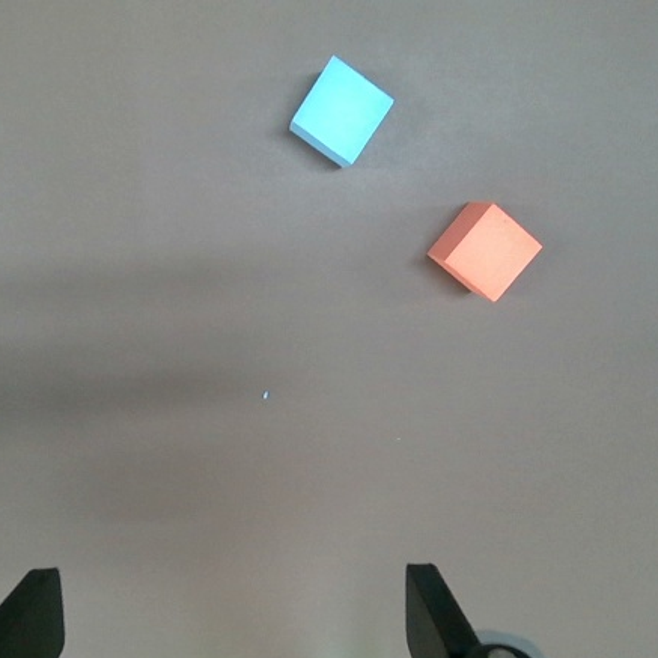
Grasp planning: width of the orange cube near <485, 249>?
~7.6 centimeters

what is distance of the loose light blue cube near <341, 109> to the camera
~46.2 centimeters

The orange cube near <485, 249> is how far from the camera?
~49.3 centimeters

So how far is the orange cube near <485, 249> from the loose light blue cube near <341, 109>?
~16.7 centimeters

